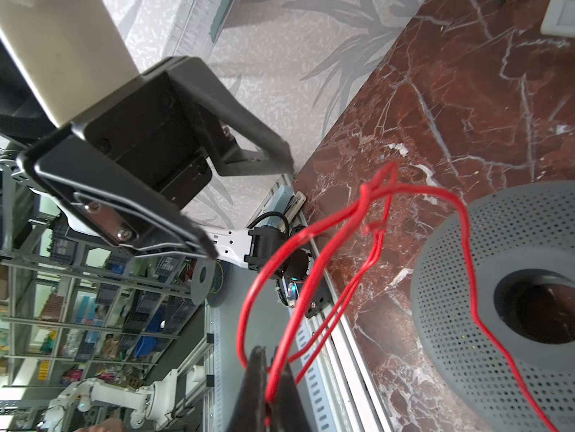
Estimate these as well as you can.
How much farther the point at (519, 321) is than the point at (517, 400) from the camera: 5.7 centimetres.
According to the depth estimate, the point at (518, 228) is 24.1 centimetres from the camera.
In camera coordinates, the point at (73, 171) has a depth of 9.1 centimetres.
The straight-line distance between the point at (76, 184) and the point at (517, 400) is 32.4 centimetres.
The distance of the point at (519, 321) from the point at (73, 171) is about 37.9 centimetres.
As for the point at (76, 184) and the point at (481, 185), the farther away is the point at (481, 185).
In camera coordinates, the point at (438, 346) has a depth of 25.9 centimetres.
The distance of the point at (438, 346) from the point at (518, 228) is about 12.7 centimetres.
